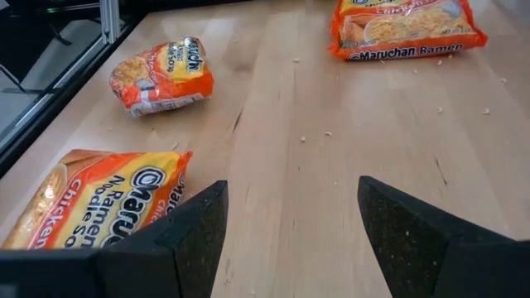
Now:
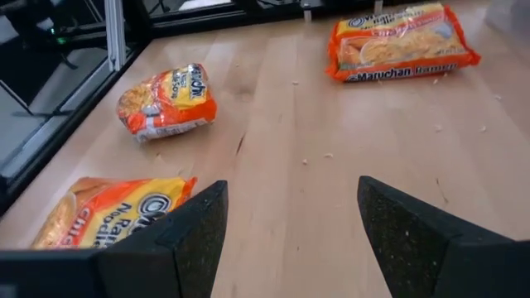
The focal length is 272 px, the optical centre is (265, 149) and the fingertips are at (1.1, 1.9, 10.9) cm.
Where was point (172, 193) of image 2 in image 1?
[166, 167]
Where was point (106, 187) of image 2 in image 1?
[98, 159]
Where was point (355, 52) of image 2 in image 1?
[359, 30]
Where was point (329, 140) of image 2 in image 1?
[328, 118]
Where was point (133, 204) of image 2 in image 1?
[126, 176]
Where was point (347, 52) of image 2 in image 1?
[350, 30]
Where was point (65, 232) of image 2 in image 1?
[56, 203]
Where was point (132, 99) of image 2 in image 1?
[126, 72]
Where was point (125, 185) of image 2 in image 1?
[118, 157]
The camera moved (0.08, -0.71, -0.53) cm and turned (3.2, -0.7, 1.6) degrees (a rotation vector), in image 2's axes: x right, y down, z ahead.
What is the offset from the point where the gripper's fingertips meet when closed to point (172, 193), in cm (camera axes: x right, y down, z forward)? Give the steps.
Same point in image 1: (166, 167)
Lens distortion: small
Corrected for the turn = (166, 167) rotated by (-3.2, 0.7, -1.6) degrees = (170, 185)
Parallax in y = 185 - 193 = -8 px, too small to triangulate
Estimated depth: about 19.9 cm
Right of the camera = (x - centre x) * depth / focal length = (172 - 265) * 19.9 / 272 = -6.8 cm
Down from the camera = (y - centre y) * depth / focal length = (193 - 149) * 19.9 / 272 = 3.2 cm
From the fingertips = (right, down, depth) - fingertips = (-6.8, 3.2, 19.9) - (1.1, 1.9, 10.9) = (-7.9, 1.3, 9.0) cm
Between the fingers? no
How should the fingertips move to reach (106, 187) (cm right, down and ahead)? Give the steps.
Same point in image 1: (98, 159)
Lens distortion: small
Corrected for the turn = (98, 159) rotated by (-3.2, 0.7, -1.6) degrees = (102, 179)
Parallax in y = 179 - 187 = -8 px, too small to triangulate
Estimated depth: about 20.3 cm
Right of the camera = (x - centre x) * depth / focal length = (106 - 265) * 20.3 / 272 = -11.9 cm
Down from the camera = (y - centre y) * depth / focal length = (187 - 149) * 20.3 / 272 = 2.8 cm
From the fingertips = (right, down, depth) - fingertips = (-11.9, 2.8, 20.3) - (1.1, 1.9, 10.9) = (-13.0, 0.9, 9.4) cm
Between the fingers? no
